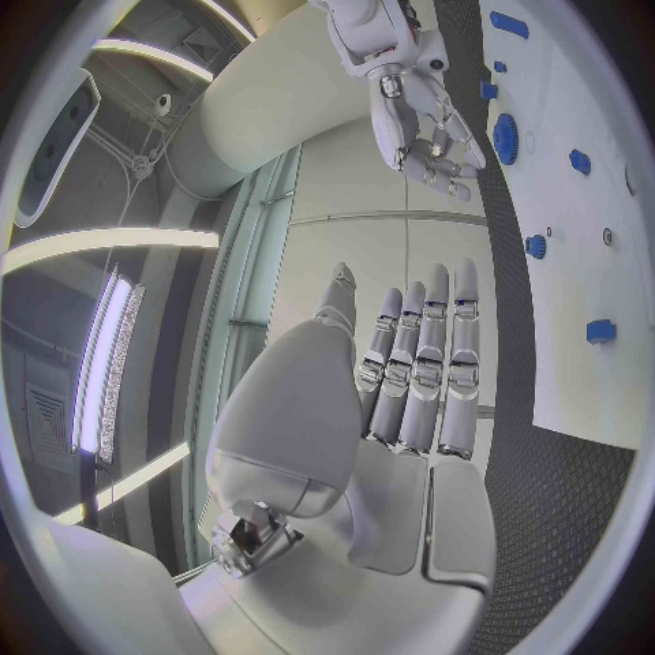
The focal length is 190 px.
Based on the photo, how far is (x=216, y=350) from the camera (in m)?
1.79

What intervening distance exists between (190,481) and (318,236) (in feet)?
7.40

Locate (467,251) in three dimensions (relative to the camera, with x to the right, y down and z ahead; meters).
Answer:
(0.713, -0.320, 0.767)

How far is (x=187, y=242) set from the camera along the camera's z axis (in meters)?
1.03

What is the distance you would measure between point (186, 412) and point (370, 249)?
1.96 metres

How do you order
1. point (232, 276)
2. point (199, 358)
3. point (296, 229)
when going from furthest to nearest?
1. point (232, 276)
2. point (199, 358)
3. point (296, 229)

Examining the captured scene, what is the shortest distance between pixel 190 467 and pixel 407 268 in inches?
92.71

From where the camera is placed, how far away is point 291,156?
185.4 centimetres

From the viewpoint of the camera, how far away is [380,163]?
1.01 meters

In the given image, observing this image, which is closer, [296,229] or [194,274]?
[296,229]

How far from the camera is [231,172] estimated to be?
1.31 m

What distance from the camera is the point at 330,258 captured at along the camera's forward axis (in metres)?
1.09

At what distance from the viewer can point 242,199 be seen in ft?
5.69

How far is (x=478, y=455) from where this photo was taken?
62.1cm

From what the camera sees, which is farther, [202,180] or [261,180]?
[261,180]

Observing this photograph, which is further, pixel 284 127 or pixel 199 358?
pixel 199 358

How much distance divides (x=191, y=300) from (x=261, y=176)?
4.656 ft

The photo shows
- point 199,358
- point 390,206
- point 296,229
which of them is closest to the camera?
point 390,206

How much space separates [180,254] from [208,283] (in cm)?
46.9

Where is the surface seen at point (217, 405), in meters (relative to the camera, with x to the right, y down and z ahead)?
(-1.274, 0.702, 1.791)

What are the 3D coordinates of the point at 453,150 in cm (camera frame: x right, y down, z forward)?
(78.5, -90.5, 80.0)

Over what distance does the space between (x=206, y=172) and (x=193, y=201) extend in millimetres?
420

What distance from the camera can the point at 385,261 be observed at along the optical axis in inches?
37.21
